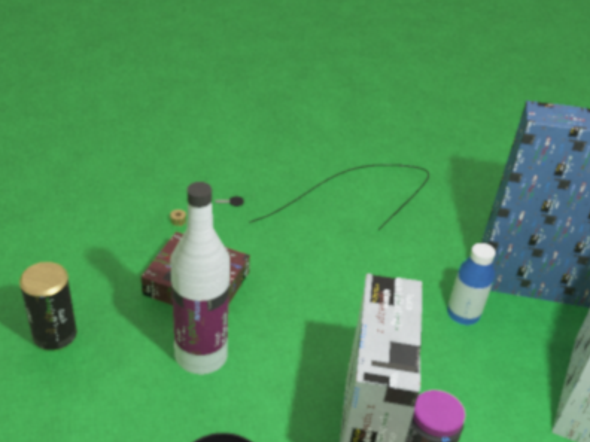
Prompt: The can @ (48, 305) — depth, in centimetres?
Response: 102.5

Prompt: Is the spot at pixel (197, 289) in front of the spot at pixel (398, 384), as seen from the camera?
Response: no

Prompt: Straight-line distance, the can @ (48, 305) to the spot at pixel (195, 414), in centimetres?
Response: 25.0

Prompt: depth of the spot at pixel (195, 414)
Report lengths in centimetres.
Response: 102.6

Prompt: I'd like the distance from the camera to the spot at pixel (552, 85). Report lengths in centimetres.
Response: 177.0

